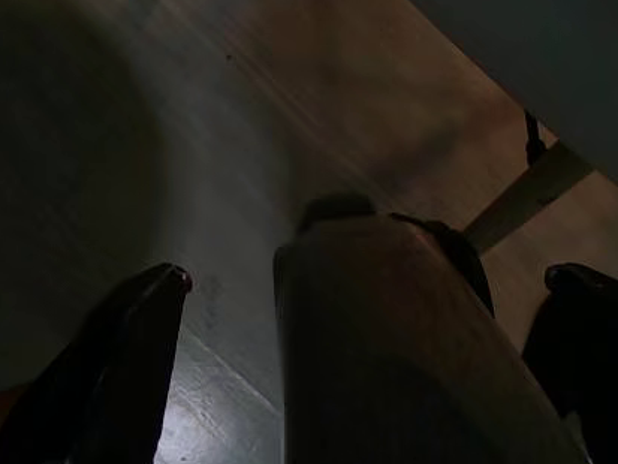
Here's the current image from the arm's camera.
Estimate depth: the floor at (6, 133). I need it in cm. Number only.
50.4
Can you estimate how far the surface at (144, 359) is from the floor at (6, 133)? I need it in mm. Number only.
478
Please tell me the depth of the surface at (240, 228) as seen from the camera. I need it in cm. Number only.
51.9
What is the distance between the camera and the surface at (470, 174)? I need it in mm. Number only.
538
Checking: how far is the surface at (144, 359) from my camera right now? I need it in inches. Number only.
3.7
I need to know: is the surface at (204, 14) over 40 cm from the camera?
yes
